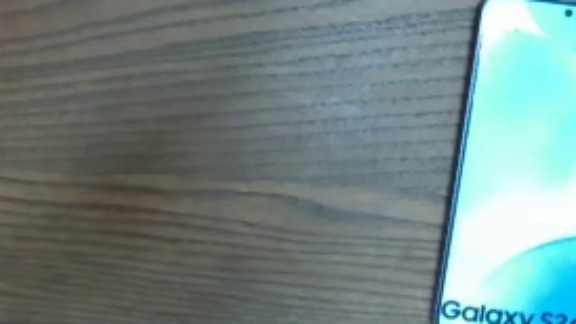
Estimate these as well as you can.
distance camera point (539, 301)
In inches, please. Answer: Around 12.7 in.
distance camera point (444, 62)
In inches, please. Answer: Around 12.7 in.
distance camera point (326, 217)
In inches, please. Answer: Around 12.7 in.
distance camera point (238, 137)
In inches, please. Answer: Around 12.5 in.
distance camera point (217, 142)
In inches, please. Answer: Around 12.5 in.
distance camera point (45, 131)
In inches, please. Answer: Around 12.3 in.
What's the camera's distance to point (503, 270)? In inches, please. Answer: Point (503, 270) sits about 12.6 in away.
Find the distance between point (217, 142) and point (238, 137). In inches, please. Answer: They're about 0.4 in apart.
